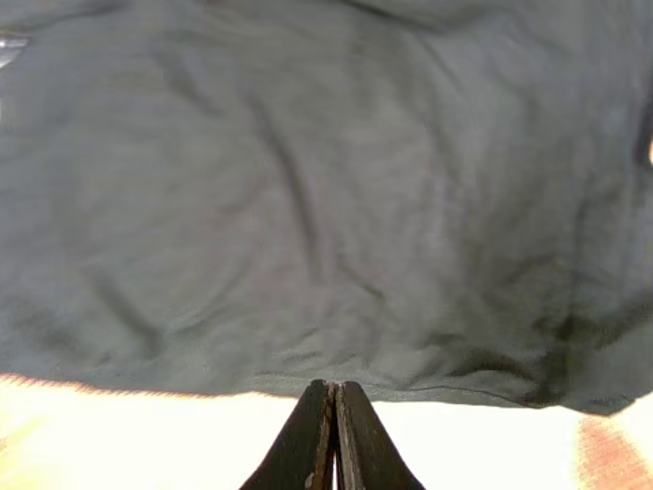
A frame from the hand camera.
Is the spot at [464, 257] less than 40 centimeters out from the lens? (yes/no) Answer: Yes.
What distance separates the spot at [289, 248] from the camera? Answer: Somewhere near 30.2 centimeters.
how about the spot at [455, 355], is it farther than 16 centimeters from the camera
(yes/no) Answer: Yes.
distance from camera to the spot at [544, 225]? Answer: About 25.4 centimeters.
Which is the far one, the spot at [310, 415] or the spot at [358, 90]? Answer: The spot at [358, 90] is further.
